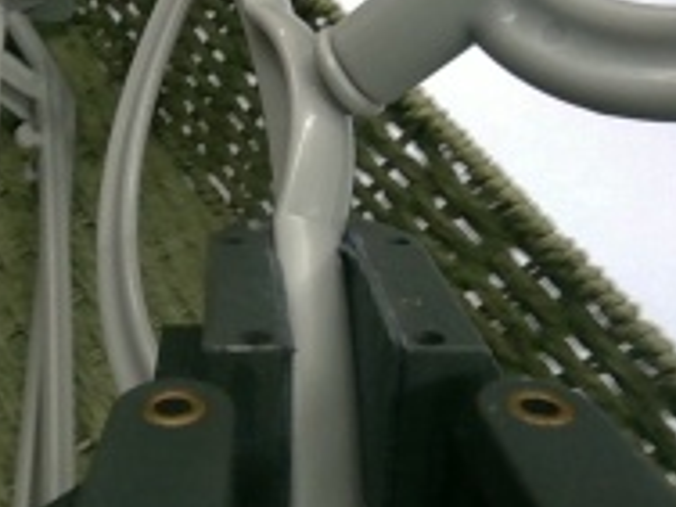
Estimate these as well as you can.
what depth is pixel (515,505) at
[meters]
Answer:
That's 0.064 m.
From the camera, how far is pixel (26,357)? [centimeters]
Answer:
About 24.8 cm.
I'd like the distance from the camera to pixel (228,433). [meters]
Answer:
It's about 0.067 m away.
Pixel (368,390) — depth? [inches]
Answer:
The camera is 3.5 in from pixel (368,390).
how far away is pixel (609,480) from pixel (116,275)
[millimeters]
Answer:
Roughly 128 mm in a straight line.
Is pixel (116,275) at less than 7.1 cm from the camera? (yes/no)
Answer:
No.
